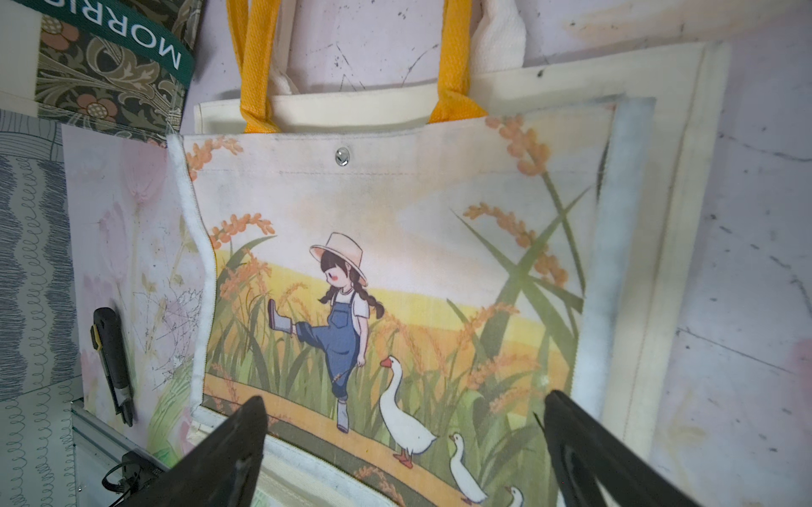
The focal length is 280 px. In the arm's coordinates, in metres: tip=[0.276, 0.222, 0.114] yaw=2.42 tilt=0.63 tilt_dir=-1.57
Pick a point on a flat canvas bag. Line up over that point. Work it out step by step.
Flat canvas bag: at (396, 263)
Where the gripper would land: (463, 338)
Offset right in the image ≈ -0.046 m
Offset up in the image ≈ 0.041 m
Image right, in the arm's axes = (cos(yaw), sin(yaw)) = (cos(2.42), sin(2.42)) = (-0.751, 0.661)
Image up, in the arm's axes = (-sin(yaw), cos(yaw)) = (-0.661, -0.751)
Move = offset right × image right + offset up × image up = -0.046 × (-0.751, 0.661) + 0.041 × (-0.661, -0.751) = (0.007, -0.061) m
Goal = tip + move = (0.276, 0.222) + (0.007, -0.061) = (0.283, 0.161) m
Distance to move = √(0.007² + (-0.061)²) = 0.061 m
Already lined up (within 0.02 m)? 0.061 ≥ 0.02, so no
